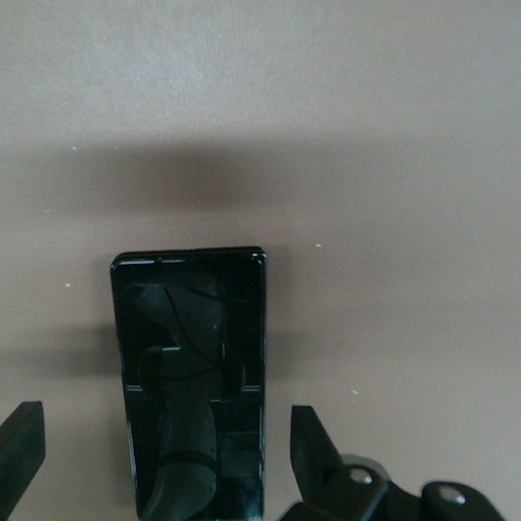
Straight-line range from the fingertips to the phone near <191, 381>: 42 mm.
